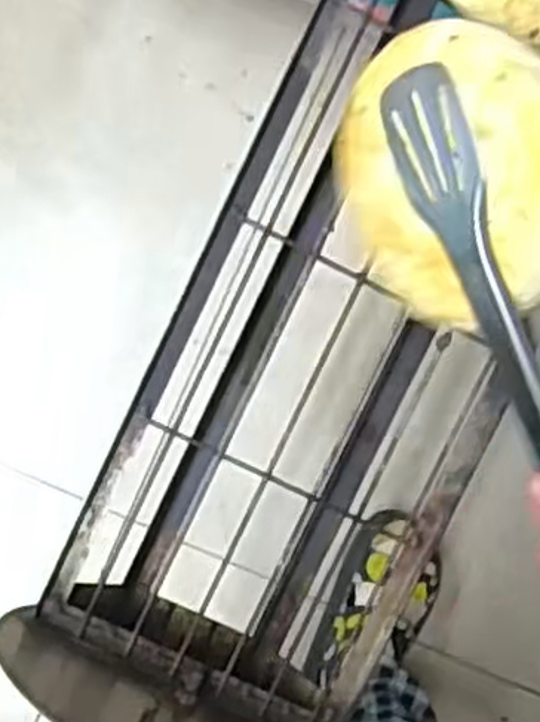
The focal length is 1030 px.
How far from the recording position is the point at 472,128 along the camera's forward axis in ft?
1.302

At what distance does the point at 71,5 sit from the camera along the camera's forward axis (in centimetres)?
116.1

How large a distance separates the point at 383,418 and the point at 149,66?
74.9cm

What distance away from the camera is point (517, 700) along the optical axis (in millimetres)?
1196

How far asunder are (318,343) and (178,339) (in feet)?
1.192

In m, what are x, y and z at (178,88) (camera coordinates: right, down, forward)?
(-0.101, -0.300, 1.191)

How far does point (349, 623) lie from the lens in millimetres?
1093

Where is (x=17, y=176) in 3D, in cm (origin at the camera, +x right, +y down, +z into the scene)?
(-27.7, -20.0, 116.8)

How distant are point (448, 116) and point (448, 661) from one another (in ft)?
2.937

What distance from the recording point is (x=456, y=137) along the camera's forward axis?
403 mm

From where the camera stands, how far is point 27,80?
3.799 feet

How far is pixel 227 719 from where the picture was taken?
0.495 m

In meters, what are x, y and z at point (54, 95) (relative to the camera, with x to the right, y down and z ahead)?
(-0.233, -0.284, 1.161)

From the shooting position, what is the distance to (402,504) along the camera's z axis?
117.3 centimetres

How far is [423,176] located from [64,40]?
0.835 m

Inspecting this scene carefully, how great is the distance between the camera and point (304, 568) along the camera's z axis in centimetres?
56.2
